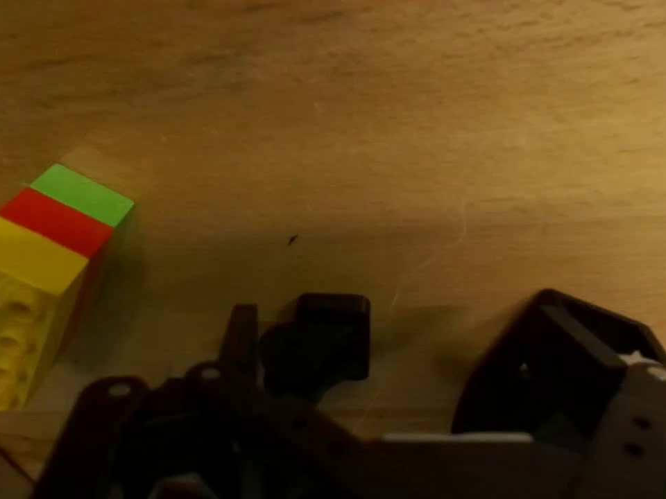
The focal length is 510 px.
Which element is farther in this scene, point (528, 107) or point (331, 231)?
point (331, 231)

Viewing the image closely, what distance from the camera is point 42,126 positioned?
169mm

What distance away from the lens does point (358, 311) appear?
19.1 centimetres

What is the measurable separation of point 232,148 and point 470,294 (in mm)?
105

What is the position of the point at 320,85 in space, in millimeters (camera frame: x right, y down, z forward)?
(-4, -51, 157)

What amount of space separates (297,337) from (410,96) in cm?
9.4

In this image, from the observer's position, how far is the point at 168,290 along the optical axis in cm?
20.8

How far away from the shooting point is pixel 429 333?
21.3 cm

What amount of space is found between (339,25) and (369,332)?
111 mm

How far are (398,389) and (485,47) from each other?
0.490 ft

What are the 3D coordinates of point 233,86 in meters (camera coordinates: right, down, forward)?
(-0.031, -0.051, 0.159)

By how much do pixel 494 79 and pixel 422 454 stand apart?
0.111 metres

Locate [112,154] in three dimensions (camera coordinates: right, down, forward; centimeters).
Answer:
(-7.7, -3.3, 17.4)

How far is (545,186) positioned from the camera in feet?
0.568

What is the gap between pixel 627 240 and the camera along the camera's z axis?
0.600 feet

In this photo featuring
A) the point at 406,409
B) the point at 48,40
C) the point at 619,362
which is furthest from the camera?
the point at 406,409

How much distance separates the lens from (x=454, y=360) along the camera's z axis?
0.221 metres

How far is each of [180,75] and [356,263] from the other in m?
0.091

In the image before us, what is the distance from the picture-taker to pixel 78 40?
0.500 feet

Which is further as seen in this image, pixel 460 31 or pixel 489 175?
pixel 489 175

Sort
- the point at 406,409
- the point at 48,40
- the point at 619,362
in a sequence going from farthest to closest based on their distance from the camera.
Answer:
the point at 406,409 → the point at 48,40 → the point at 619,362

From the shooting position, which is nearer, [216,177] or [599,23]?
[599,23]

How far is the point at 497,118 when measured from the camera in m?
0.161
